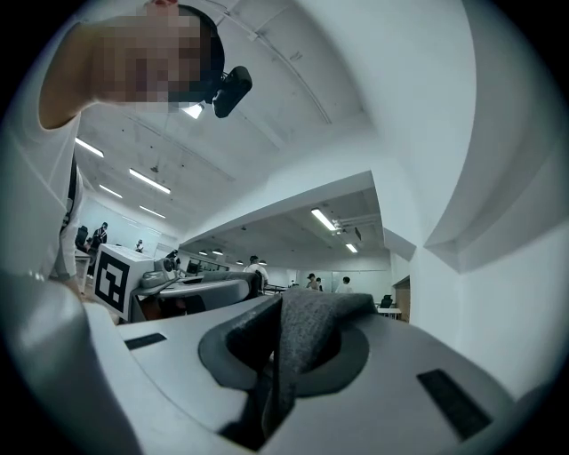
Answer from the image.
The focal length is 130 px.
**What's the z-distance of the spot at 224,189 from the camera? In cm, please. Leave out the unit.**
341.6

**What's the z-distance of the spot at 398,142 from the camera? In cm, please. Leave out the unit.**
50.9

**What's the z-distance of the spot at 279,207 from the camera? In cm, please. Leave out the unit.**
170.3

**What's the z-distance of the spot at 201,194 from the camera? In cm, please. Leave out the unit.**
420.4

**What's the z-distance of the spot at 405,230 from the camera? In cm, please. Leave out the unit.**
56.2

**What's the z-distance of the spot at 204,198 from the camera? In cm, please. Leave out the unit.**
442.9

